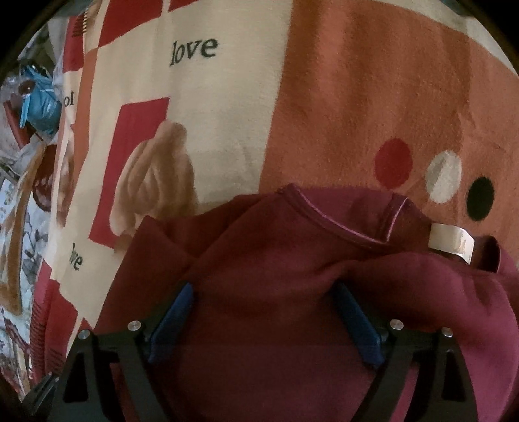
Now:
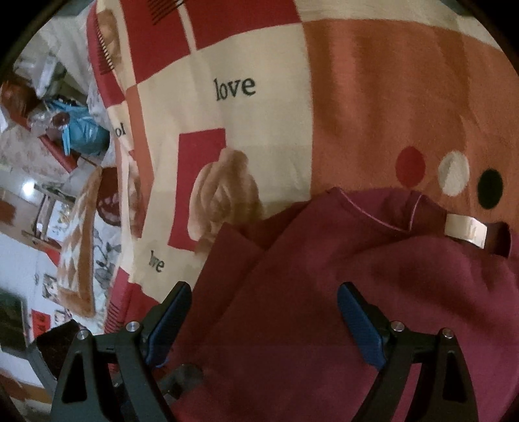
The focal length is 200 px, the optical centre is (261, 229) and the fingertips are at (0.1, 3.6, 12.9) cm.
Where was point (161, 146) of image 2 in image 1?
[100, 119]
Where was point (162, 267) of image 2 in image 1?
[80, 265]
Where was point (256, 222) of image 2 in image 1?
[186, 217]
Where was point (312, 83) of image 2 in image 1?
[287, 51]
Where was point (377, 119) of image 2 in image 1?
[359, 101]
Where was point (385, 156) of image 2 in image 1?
[364, 147]
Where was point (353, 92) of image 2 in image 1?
[335, 65]
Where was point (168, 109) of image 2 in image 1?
[118, 76]
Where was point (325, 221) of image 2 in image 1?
[276, 221]
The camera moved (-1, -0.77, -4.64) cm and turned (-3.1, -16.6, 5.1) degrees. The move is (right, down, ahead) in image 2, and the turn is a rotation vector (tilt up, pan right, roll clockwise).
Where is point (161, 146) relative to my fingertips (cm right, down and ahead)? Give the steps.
Same point in image 1: (100, 119)
Lens distortion: too large to triangulate
Estimated depth ≈ 24.8 cm
Right of the camera ≈ -14.6 cm
Down from the camera ≈ -12.0 cm
From the fingertips = (right, down, depth) - fingertips = (-14.6, -12.0, 24.8) - (0.1, 3.6, 12.9) = (-14.7, -15.6, 11.9) cm
Would the fingertips close on that exact spot? no
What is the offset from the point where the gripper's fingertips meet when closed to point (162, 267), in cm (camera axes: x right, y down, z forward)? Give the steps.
Same point in image 1: (80, 265)
Lens distortion: too large to triangulate
Estimated depth ≈ 25.5 cm
Right of the camera ≈ -13.9 cm
Down from the camera ≈ 5.4 cm
From the fingertips = (right, down, depth) - fingertips = (-13.9, 5.4, 25.5) - (0.1, 3.6, 12.9) = (-14.0, 1.8, 12.6) cm
Would the fingertips close on that exact spot? no
